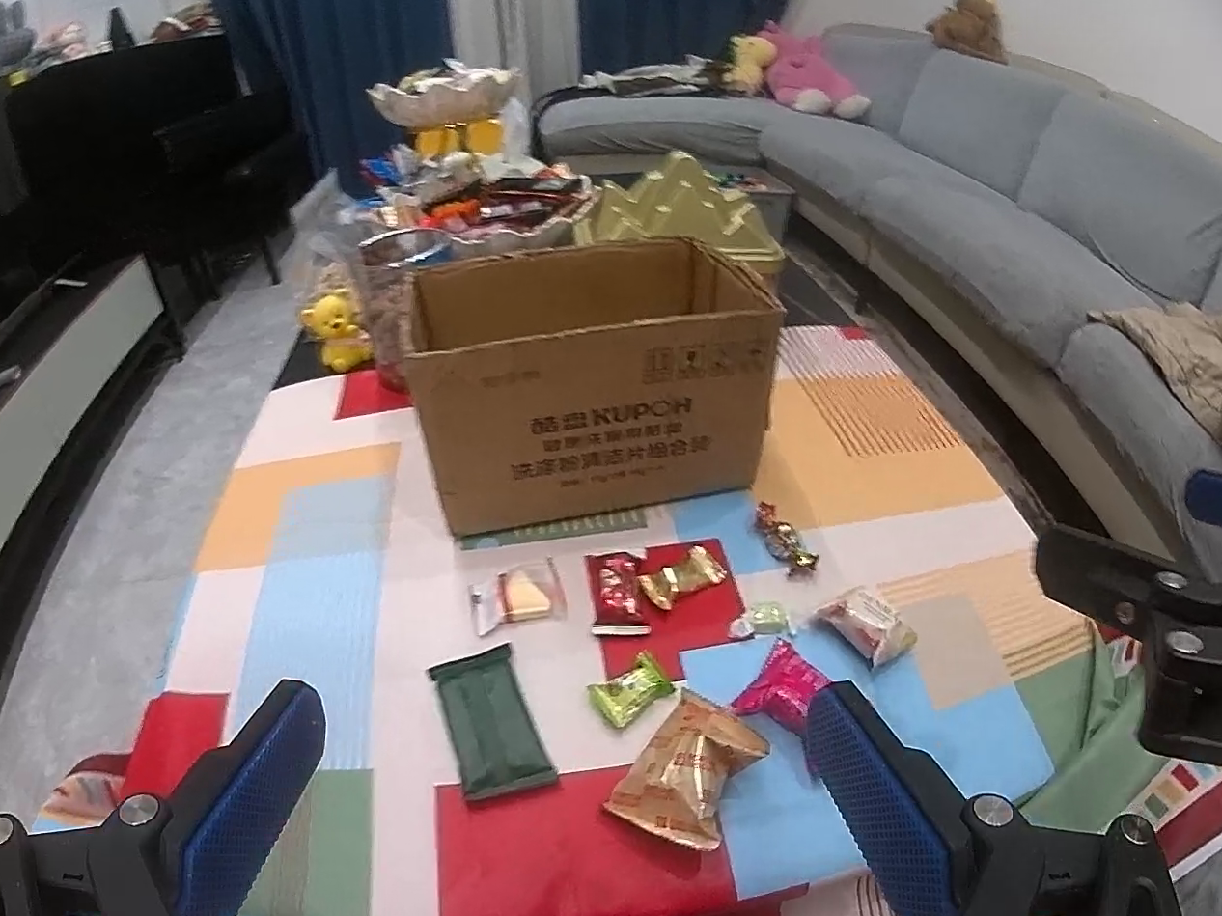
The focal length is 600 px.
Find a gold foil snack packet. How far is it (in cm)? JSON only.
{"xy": [671, 791], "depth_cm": 26.6}
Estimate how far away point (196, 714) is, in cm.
33.4
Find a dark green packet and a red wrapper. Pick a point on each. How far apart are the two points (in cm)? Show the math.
Dark green packet: pixel (494, 738), depth ≈ 31.3 cm
Red wrapper: pixel (612, 573), depth ≈ 37.6 cm
Difference across the image ≈ 11.1 cm
Depth difference = 37.6 − 31.3 = 6.3 cm
Total distance = √(difference across the image² + depth difference²) = √(11.1² + 6.3²) = 12.8 cm
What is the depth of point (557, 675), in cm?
35.0
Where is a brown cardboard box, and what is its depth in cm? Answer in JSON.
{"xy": [601, 376], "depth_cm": 34.4}
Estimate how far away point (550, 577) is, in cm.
39.1
